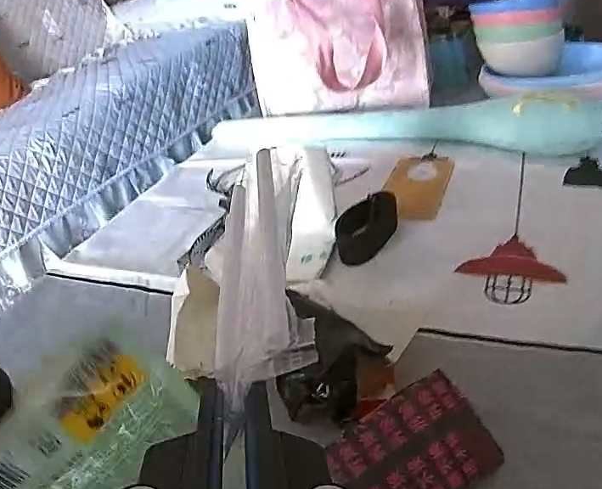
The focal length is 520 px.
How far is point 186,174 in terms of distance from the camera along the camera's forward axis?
1.961 ft

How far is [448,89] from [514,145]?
196mm

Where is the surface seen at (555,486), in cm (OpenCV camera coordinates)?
(12.1, 10.8, 20.2)

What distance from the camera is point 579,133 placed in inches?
16.82

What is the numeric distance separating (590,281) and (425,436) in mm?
179

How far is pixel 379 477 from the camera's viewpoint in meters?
0.209

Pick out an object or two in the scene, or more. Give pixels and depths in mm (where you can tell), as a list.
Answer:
- red patterned packet (415, 447): 212 mm
- black ring (368, 227)
- clear plastic bag (254, 278)
- pink tote (343, 40): 517 mm

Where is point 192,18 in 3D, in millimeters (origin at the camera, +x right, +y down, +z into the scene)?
(-379, -842, 1774)

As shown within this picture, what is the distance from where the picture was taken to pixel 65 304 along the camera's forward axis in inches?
16.34

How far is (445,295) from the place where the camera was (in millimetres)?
332

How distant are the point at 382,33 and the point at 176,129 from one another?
99.4 centimetres

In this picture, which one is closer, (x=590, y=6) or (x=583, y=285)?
(x=583, y=285)

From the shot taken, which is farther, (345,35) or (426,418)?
(345,35)

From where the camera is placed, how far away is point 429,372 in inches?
11.02

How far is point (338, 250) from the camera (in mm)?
387

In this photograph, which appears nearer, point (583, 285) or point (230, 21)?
point (583, 285)

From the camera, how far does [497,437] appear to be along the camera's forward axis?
23.4 centimetres

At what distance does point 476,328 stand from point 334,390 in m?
0.108
